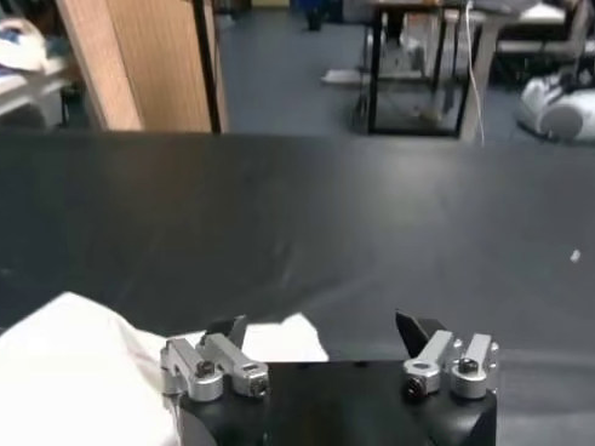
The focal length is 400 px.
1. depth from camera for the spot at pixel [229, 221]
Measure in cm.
roughly 37.3 cm
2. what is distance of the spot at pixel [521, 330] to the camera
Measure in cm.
roughly 25.9 cm
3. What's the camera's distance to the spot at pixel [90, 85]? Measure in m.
roughly 0.991 m
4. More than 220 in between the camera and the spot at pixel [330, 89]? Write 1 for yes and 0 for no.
0
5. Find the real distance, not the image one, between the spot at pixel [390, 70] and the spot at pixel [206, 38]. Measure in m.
roughly 2.350 m
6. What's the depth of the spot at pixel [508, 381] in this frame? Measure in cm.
roughly 23.1 cm
